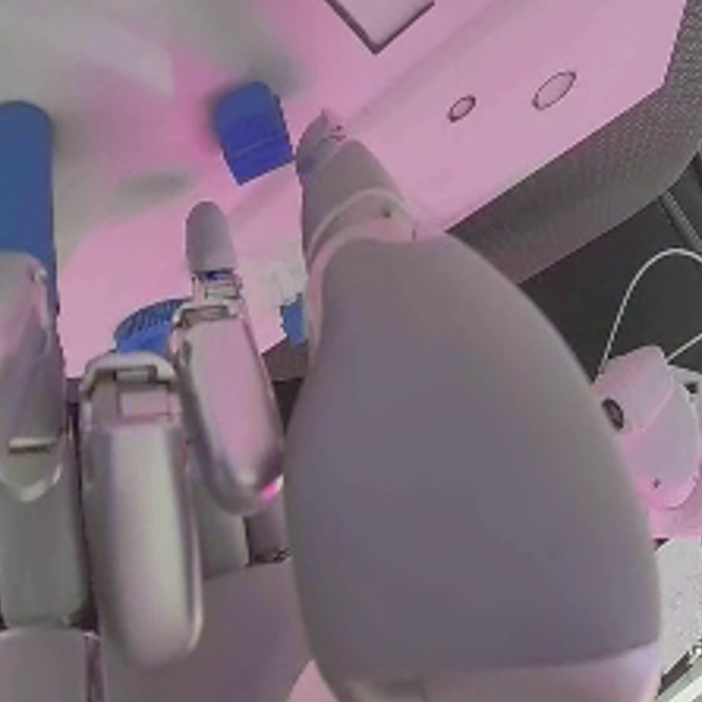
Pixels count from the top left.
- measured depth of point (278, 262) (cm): 22
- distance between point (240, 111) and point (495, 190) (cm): 20
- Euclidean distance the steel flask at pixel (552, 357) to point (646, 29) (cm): not in view
